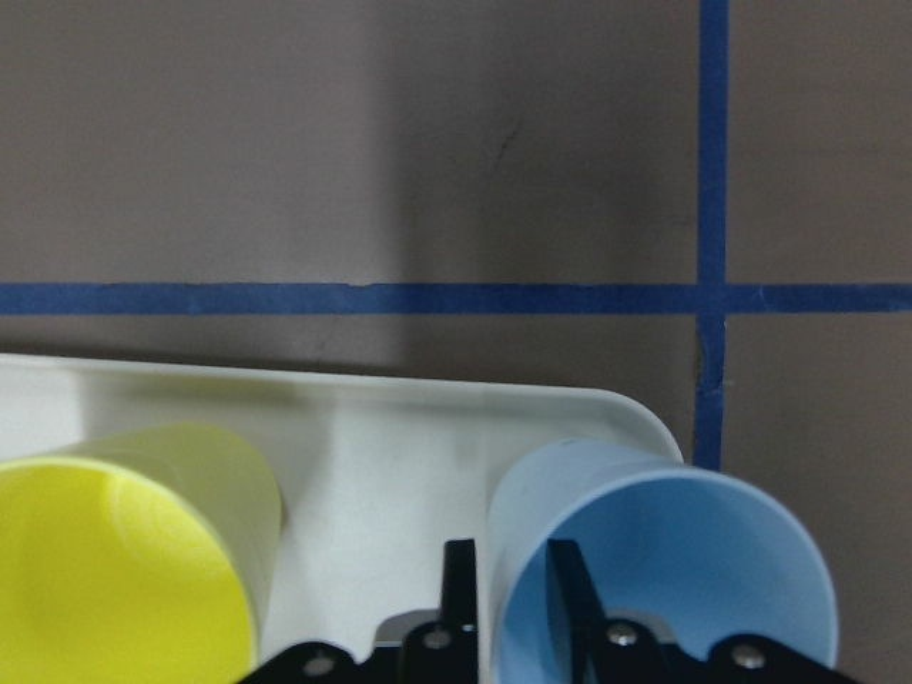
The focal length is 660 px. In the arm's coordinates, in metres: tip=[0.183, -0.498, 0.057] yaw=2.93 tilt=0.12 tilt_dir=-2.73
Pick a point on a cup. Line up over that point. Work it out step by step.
Cup: pixel (140, 535)
Spot straight below the gripper: (493, 540)
Error right in the picture ≈ -0.106 m
Error up in the picture ≈ 0.000 m
Picture right, in the arm's axes = (cos(yaw), sin(yaw)) = (cos(2.93), sin(2.93)) = (-0.978, 0.210)
Picture up, in the arm's axes = (-sin(yaw), cos(yaw)) = (-0.210, -0.978)
Move = error right × picture right + error up × picture up = -0.106 × (-0.978, 0.210) + 0.000 × (-0.210, -0.978) = (0.104, -0.022) m
Goal = tip + move = (0.183, -0.498) + (0.104, -0.022) = (0.287, -0.520) m
Length of the move = √(0.104² + (-0.022)²) = 0.106 m
Already lined up (within 0.02 m)? 0.106 ≥ 0.02, so no
